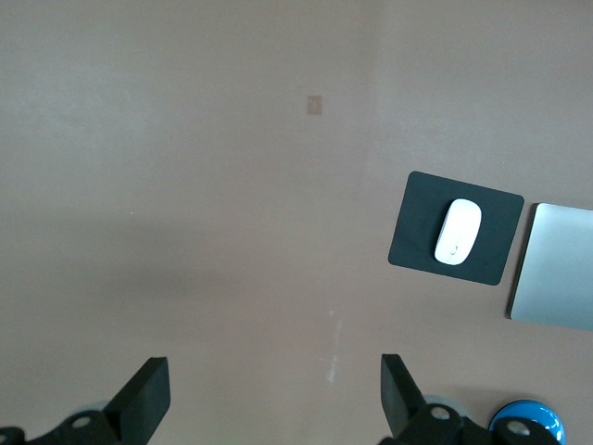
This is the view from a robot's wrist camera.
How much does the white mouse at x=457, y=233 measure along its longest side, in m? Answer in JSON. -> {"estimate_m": 0.114}
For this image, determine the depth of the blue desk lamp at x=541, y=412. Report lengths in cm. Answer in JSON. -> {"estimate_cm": 65.4}
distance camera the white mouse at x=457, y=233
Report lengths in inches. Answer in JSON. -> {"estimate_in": 23.3}
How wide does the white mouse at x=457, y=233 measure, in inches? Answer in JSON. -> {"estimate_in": 2.4}
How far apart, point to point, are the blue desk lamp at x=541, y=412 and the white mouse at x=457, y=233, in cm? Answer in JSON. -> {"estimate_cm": 38.2}
